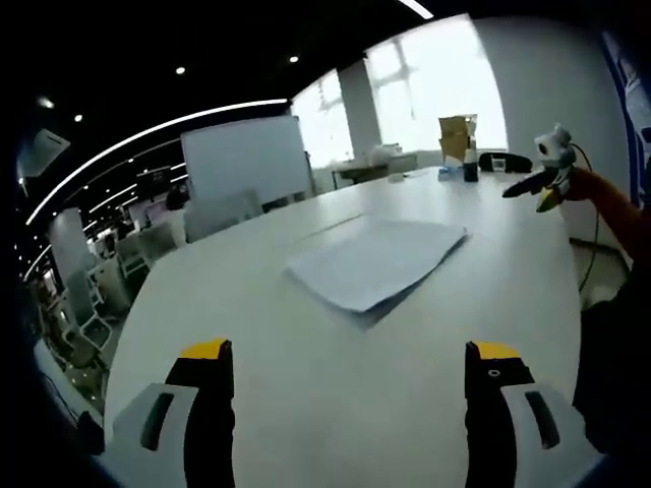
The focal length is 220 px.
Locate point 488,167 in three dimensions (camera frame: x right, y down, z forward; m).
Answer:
(0.997, -0.537, 1.159)

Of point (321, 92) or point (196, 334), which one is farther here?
point (321, 92)

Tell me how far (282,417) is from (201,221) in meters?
1.120

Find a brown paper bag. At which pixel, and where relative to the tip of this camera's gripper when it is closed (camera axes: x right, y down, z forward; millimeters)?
(457, 138), offset (858, -854, 1187)

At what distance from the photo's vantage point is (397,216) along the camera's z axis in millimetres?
582

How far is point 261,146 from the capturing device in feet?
4.148

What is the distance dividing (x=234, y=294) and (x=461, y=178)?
1.187 metres

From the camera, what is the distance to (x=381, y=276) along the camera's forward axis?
311mm

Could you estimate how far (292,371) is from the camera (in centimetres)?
18.2

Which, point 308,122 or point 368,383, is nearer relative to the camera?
point 368,383

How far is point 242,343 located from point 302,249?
281 millimetres

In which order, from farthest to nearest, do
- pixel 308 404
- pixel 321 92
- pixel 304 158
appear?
pixel 321 92, pixel 304 158, pixel 308 404

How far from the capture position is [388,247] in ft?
1.293

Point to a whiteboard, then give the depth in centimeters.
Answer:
(244, 163), 119.9 centimeters

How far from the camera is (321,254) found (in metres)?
0.426

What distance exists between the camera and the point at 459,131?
1272mm

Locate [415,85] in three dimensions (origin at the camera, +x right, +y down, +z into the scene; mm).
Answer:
(914, -2031, 2066)

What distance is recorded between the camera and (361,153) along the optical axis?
10.549 ft

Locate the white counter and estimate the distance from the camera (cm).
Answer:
[305, 397], 15.3 cm

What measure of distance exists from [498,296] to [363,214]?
0.501 m
